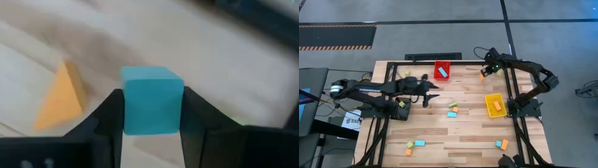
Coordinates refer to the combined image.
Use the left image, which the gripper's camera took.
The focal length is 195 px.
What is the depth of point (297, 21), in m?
0.151
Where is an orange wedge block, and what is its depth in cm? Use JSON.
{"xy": [59, 99], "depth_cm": 13.8}
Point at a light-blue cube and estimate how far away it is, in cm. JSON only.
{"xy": [152, 108], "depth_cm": 9.2}
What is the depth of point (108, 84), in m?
0.167
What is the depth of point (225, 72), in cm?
16.8
